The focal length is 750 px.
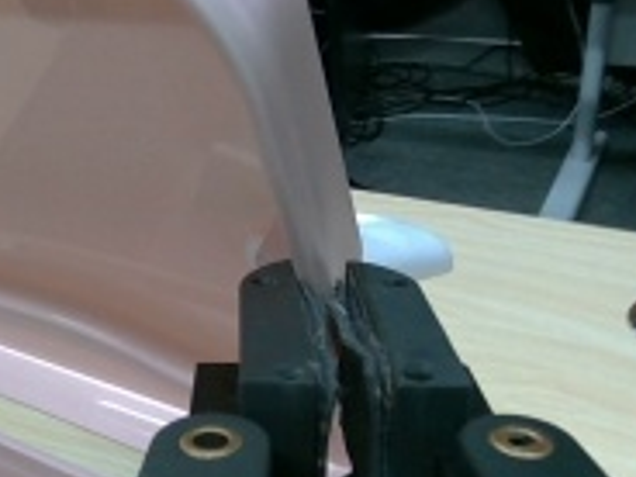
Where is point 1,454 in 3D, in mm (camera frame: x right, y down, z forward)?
(-104, 71, 236)

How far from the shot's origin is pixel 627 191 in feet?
5.506

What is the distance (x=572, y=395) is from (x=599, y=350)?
0.039 metres

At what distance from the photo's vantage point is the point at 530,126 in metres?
1.955

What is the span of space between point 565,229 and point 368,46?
173.8 centimetres

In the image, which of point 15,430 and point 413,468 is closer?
point 413,468

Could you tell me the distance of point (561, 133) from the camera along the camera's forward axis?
6.283 ft

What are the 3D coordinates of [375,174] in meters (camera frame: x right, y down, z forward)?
(0.133, -0.152, 1.837)

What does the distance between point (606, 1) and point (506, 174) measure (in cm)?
42.4

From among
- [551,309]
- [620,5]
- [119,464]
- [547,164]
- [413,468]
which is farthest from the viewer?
[547,164]

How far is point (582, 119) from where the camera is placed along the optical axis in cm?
168.5

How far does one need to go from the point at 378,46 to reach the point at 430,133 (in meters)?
0.462

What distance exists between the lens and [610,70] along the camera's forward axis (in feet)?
5.894

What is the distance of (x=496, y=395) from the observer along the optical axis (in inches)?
15.39

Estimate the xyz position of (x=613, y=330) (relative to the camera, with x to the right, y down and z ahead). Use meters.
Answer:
(0.162, 0.051, 0.427)

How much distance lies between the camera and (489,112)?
6.720 ft

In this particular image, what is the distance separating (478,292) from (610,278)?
0.078m

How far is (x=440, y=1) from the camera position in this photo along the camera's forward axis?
2189 mm

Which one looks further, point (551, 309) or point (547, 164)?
point (547, 164)

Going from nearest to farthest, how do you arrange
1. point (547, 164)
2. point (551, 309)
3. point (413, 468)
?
point (413, 468) < point (551, 309) < point (547, 164)

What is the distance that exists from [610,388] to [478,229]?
0.517ft

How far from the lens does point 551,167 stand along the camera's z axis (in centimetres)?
179.3
